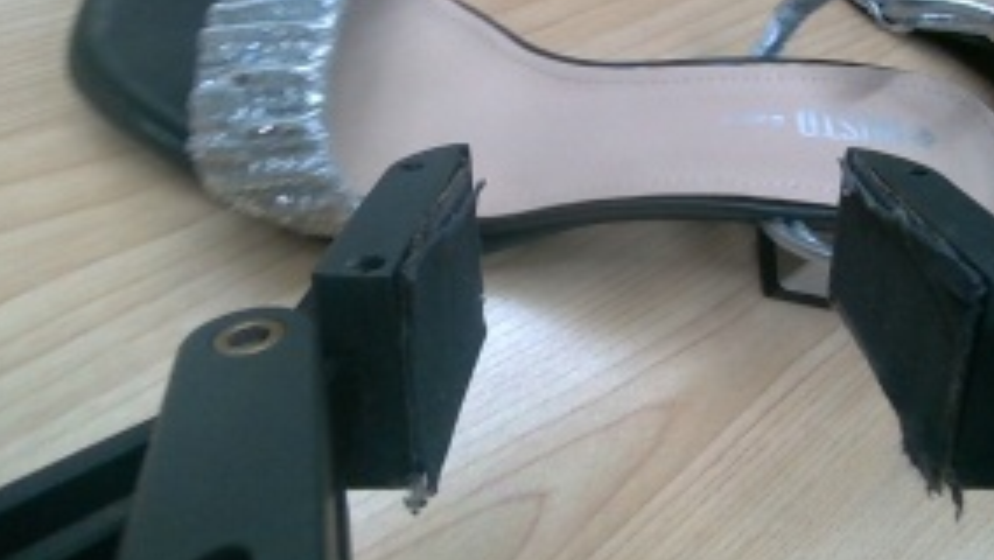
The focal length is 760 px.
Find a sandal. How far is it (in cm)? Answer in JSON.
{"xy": [278, 57], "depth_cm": 16.0}
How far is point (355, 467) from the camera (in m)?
0.08
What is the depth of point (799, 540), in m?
0.18
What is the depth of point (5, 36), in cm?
19.3
